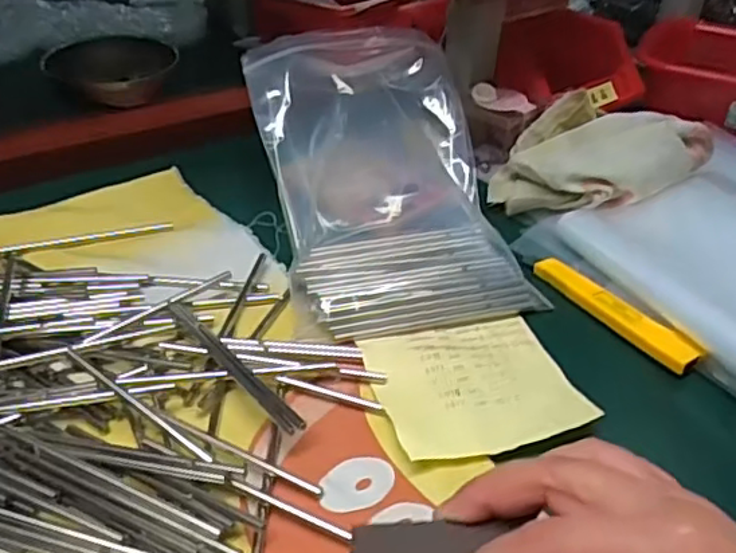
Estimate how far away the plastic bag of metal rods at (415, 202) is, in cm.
48.4
